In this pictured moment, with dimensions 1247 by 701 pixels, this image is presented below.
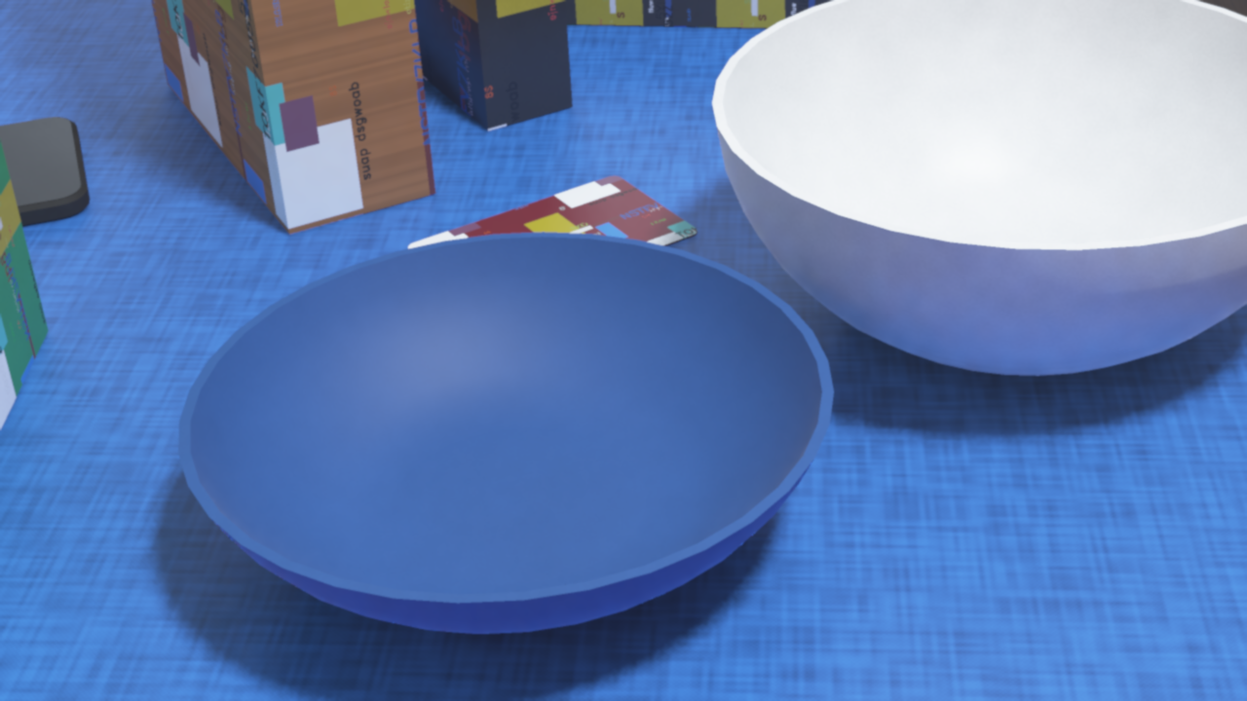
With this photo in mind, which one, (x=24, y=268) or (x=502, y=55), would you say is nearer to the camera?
(x=24, y=268)

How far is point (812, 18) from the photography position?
0.620 meters

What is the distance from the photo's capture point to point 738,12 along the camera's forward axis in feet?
2.582

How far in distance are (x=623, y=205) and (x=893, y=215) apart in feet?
0.316

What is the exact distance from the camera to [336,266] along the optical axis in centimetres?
63.8

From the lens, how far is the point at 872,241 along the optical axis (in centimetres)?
50.2

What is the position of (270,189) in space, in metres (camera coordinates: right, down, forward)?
(-0.124, -0.057, 0.663)

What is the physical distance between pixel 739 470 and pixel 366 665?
112 mm

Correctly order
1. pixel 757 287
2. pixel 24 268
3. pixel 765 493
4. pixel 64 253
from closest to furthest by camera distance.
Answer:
pixel 765 493
pixel 757 287
pixel 24 268
pixel 64 253

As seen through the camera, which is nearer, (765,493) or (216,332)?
(765,493)

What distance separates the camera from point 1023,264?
0.487 m

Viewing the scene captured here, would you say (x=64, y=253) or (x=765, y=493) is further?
(x=64, y=253)

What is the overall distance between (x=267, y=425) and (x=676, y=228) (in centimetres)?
18.3

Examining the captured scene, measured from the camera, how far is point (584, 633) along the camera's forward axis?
47.5 cm

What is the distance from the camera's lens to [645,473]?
52.3 centimetres

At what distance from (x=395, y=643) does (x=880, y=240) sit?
164 millimetres

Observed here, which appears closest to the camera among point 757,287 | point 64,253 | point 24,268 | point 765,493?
point 765,493

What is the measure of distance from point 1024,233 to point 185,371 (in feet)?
0.906

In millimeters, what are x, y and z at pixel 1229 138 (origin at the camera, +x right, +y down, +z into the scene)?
(194, -68, 604)

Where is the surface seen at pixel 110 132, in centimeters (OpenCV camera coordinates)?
(-20.0, -8.5, 73.5)

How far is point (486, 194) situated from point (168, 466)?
180 mm

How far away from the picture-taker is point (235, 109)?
0.675 m

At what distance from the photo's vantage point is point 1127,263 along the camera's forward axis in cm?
48.6
